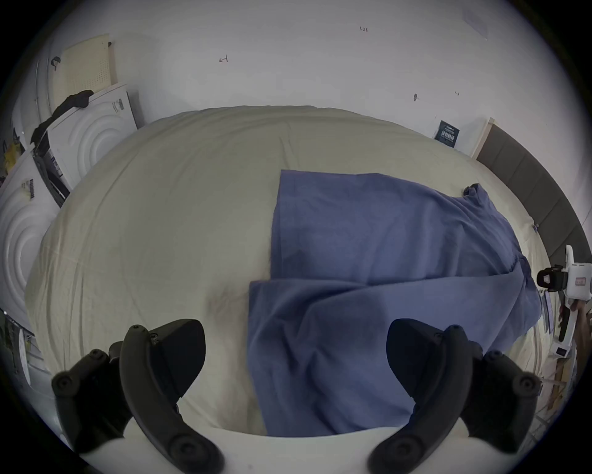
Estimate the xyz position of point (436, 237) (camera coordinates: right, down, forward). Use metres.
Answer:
(0.212, 0.000, 0.211)

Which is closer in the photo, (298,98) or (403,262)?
(403,262)

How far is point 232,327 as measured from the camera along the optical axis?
0.452 ft

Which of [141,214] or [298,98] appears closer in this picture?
[141,214]

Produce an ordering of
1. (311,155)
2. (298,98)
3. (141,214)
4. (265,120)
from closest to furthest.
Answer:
(141,214), (311,155), (265,120), (298,98)

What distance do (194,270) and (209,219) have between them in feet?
0.234

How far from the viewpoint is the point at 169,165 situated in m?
0.294

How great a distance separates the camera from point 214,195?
0.236 m

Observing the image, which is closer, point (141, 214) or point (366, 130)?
point (141, 214)

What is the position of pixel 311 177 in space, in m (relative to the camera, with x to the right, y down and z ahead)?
(0.023, -0.089, 0.250)

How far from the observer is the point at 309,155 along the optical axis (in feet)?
1.042

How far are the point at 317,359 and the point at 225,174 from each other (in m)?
0.288

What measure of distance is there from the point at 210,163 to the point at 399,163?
41.2cm

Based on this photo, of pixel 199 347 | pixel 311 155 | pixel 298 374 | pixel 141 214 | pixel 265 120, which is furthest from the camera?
pixel 265 120

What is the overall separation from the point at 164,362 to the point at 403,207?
30.1cm

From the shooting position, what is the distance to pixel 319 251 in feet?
0.614

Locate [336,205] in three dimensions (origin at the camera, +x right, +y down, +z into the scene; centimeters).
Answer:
(5.5, -4.4, 23.1)

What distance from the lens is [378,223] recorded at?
0.711 ft

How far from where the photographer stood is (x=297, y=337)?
134 millimetres

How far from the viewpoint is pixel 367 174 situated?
254mm

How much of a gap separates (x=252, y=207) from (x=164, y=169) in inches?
9.94

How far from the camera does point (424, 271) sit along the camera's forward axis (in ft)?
0.583

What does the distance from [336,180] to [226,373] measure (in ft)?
0.882
